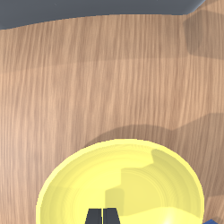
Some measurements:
How far does the bowl at (139,196) sit from pixel (208,146)? Reply in plain English.

The straight-line distance between pixel (208,146) and the bowl at (139,196) is 68 millimeters.

Please report the distance between the lens and pixel (208,146). Reply in plain English.

The distance from the camera to pixel (208,146) is 153 millimeters.

What's the camera's distance to the bowl at (139,196)? Reply in plain English.

The bowl at (139,196) appears at a camera distance of 147 millimeters.

What's the range from the camera to pixel (23,97)? Reply in plain English.

Pixel (23,97) sits 144 millimeters from the camera.

Estimate the distance between the camera and pixel (90,48). Reply in plain English.

Pixel (90,48) appears at a camera distance of 146 millimeters.

How far from pixel (90,48) is pixel (121,57)? Reply in plain English.

The estimated distance from pixel (90,48) to pixel (121,57) is 23 millimeters.

Is pixel (30,172) more distant from the camera than 300 millimeters? (yes/no)

no

